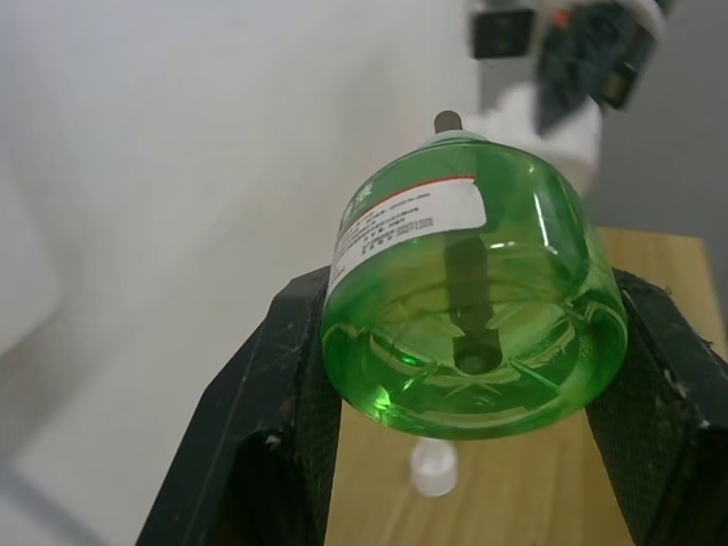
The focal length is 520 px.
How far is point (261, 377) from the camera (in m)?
0.064
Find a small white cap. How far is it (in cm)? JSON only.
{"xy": [432, 458], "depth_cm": 30.6}
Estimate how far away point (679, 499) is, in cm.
6.1
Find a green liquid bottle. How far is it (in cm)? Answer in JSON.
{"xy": [475, 321], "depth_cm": 6.8}
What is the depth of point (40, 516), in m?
0.198
